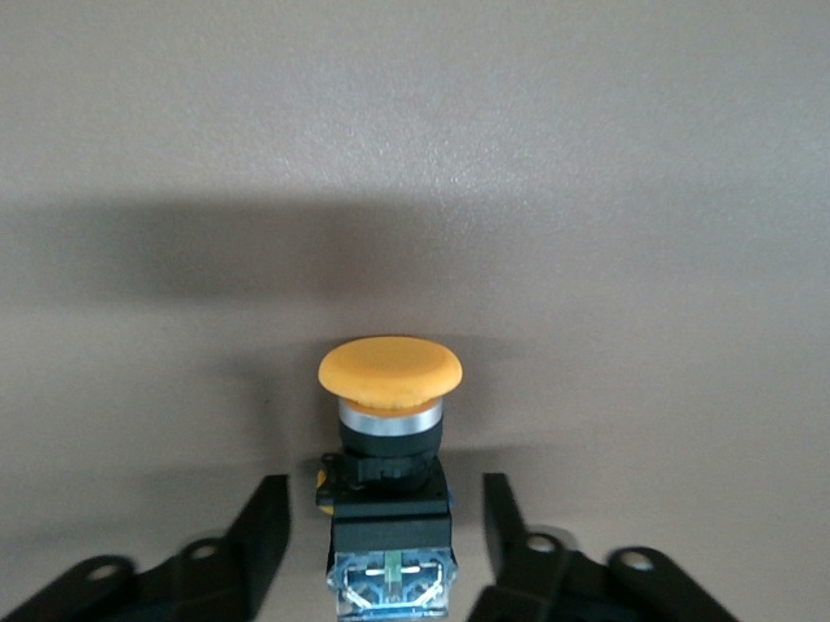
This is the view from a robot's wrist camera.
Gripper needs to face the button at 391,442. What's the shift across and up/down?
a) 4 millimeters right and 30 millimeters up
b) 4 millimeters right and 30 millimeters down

a

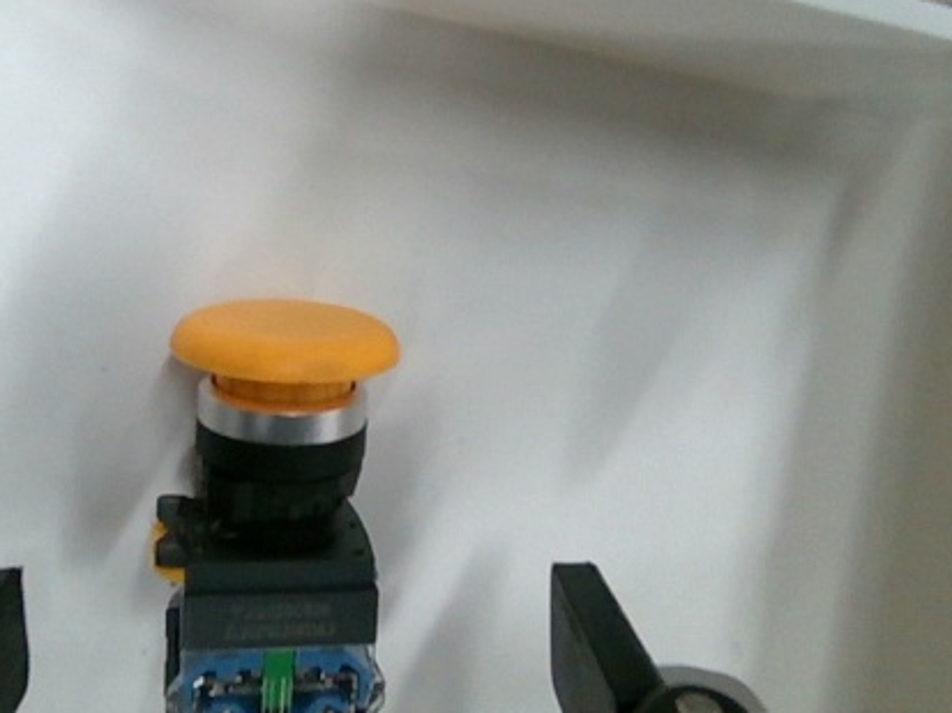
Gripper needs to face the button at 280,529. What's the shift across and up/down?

0 millimeters left and 16 millimeters up

